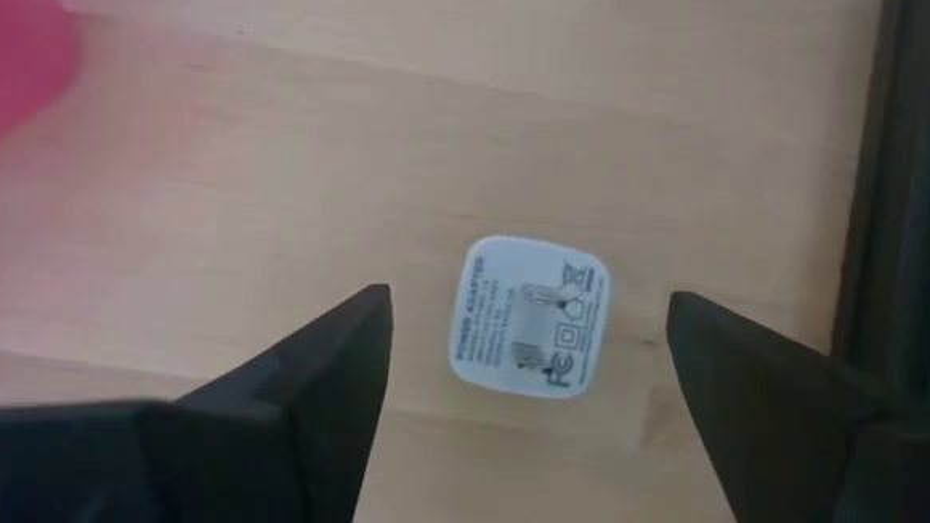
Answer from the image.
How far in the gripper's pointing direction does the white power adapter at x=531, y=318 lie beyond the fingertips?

21 mm

